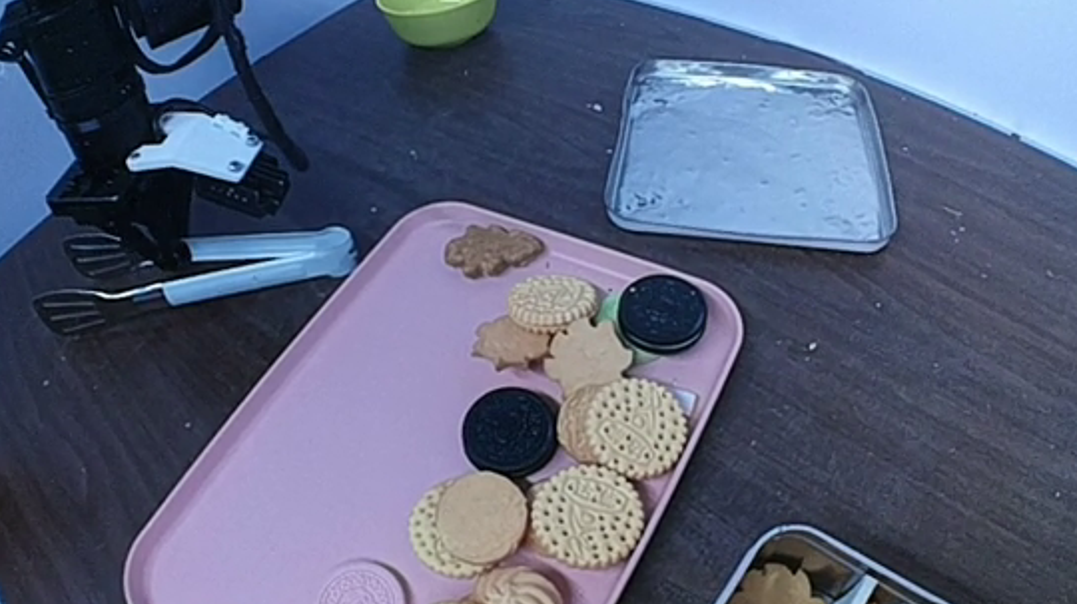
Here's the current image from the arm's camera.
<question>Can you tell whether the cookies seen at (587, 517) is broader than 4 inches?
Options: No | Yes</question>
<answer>No</answer>
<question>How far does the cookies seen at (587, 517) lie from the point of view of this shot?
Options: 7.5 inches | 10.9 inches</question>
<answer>10.9 inches</answer>
